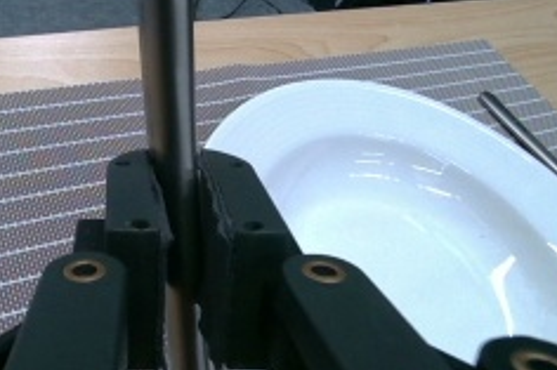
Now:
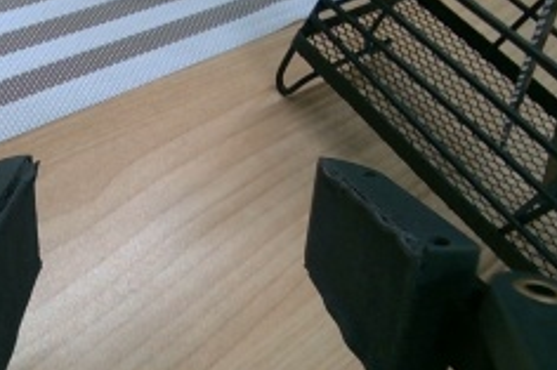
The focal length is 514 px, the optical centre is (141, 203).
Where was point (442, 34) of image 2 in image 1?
out of view
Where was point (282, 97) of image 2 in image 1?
out of view
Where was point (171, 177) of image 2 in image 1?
out of view
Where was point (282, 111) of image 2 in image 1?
out of view
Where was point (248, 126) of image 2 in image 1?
out of view
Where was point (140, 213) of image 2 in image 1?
out of view
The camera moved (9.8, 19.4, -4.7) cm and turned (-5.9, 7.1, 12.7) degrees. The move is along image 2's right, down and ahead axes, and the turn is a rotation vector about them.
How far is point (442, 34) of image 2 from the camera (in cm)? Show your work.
Match in image 1: out of view, so can't triangulate
Depth by eye ≈ 26.7 cm
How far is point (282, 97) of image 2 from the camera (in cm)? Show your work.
Match in image 1: out of view, so can't triangulate
Depth by eye ≈ 21.9 cm
